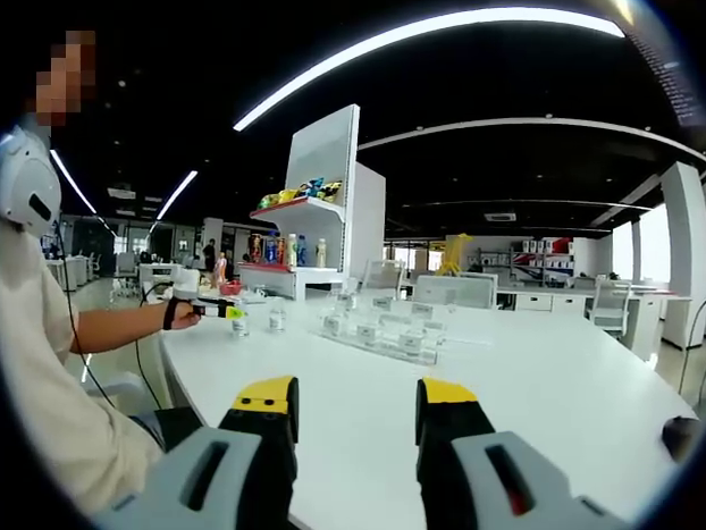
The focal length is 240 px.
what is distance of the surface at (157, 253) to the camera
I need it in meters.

4.965 meters from the camera.

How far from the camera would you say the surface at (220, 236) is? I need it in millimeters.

I'd say 5651 millimeters.

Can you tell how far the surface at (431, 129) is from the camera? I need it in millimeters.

2583 millimeters from the camera.

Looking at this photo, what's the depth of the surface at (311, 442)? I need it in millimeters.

Roughly 203 millimeters from the viewpoint.

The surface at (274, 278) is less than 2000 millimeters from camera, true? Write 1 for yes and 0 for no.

1

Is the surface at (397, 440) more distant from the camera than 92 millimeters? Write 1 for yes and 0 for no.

1

